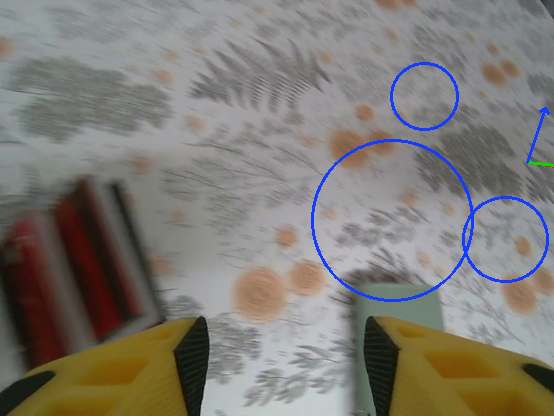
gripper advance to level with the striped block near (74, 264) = 8.3 cm
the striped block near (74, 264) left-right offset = 11.6 cm to the left
